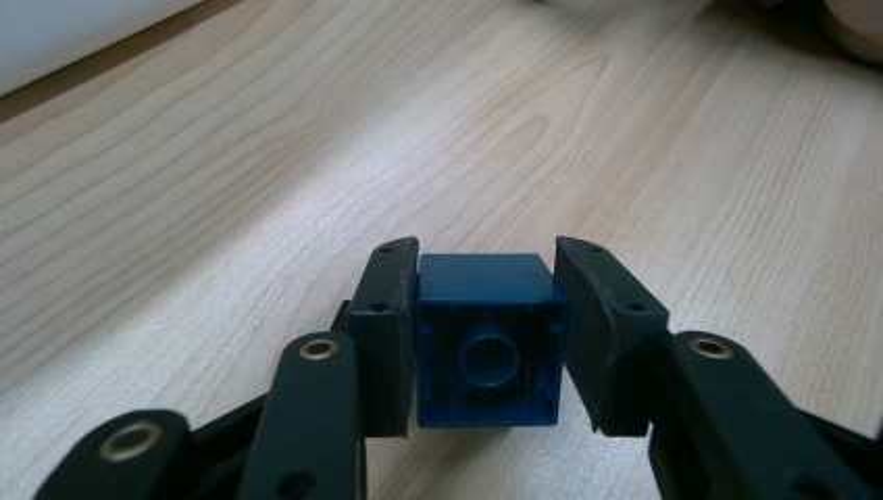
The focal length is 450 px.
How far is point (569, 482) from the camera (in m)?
0.110
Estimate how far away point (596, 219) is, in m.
0.148
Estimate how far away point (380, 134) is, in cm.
15.2
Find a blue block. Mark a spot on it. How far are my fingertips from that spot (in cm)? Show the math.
Where the fingertips would meet: pixel (480, 280), depth ≈ 11.4 cm
Blue block: pixel (492, 303), depth ≈ 8.2 cm
Ahead = object depth - fingertip depth = 8.2 - 11.4 = -3.2 cm
Right of the fingertips ≈ 0.0 cm
Down from the fingertips ≈ 0.2 cm
Straight-line distance = √(ahead² + right² + down²) = √((-3.2)² + 0.0² + 0.2²) = 3.2 cm
